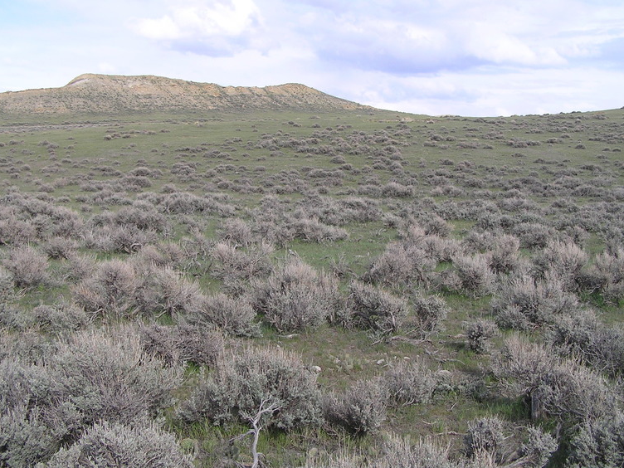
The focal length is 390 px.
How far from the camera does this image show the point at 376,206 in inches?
843

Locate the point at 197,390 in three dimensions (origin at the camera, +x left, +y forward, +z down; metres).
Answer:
(1.31, 4.52, 1.78)

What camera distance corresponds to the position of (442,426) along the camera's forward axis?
4397 millimetres

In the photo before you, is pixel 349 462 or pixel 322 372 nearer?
pixel 349 462

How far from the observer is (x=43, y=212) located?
17648mm

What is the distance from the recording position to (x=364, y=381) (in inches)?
205

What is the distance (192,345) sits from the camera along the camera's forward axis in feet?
18.9

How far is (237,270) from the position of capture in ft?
32.6

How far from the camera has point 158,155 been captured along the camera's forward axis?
3816cm

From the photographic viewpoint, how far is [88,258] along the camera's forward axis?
33.0 ft

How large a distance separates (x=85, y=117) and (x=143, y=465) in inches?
2989

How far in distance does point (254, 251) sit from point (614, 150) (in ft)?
124

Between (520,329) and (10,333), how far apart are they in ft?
28.4

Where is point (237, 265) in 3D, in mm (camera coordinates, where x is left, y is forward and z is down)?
(1884, 10044, 811)

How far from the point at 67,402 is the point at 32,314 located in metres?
4.38

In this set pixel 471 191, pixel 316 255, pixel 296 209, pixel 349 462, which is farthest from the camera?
pixel 471 191

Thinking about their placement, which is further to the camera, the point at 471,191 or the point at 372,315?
the point at 471,191

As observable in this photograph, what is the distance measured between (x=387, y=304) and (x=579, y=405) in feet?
11.6

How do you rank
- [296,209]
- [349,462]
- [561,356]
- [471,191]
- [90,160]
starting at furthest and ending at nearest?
[90,160], [471,191], [296,209], [561,356], [349,462]

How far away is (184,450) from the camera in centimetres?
383

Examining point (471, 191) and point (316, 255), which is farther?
point (471, 191)

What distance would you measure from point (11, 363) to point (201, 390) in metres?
1.93

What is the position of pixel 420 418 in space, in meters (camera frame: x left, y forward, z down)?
(-1.27, 4.56, 2.16)
